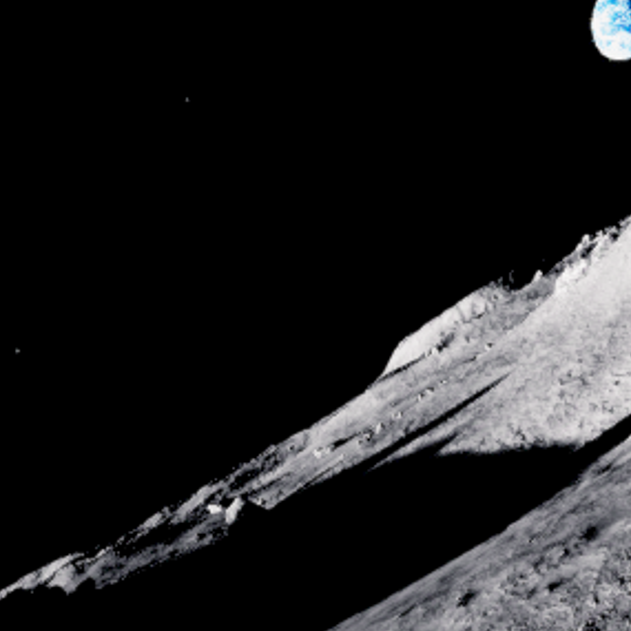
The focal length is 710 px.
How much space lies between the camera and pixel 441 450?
203 feet

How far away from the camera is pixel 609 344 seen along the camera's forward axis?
51805 mm

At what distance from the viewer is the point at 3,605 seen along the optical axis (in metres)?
83.1

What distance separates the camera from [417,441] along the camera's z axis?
78071mm

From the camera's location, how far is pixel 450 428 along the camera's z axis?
72.9 m

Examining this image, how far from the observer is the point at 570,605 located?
5.48m

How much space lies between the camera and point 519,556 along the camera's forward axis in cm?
904

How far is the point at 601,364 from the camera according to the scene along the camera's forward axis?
48.3 meters

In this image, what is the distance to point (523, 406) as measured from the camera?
54.4 metres
